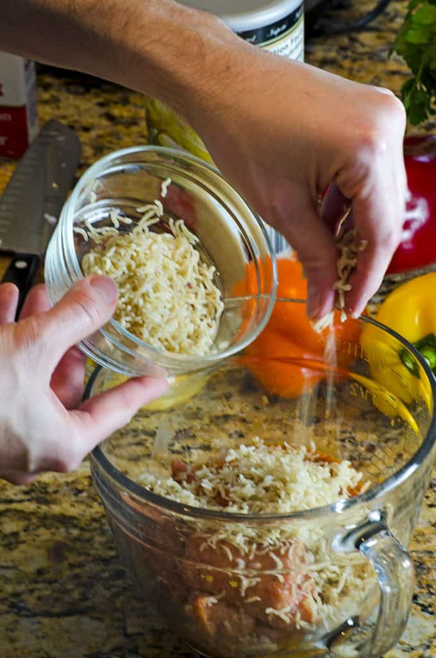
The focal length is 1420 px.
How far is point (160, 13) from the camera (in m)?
0.789
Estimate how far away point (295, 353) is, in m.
0.881
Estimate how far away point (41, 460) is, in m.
0.733
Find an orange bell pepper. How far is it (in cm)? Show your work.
Pixel: (295, 338)
Endpoints: (290, 258), (299, 396)
Apparent size = √((299 − 290)² + (396 − 258)²) = 138 px
True size ≈ 8.5 cm
Depth = focal length × true size ÷ apparent size = 1420 × 8.5 ÷ 138 = 87.5 cm
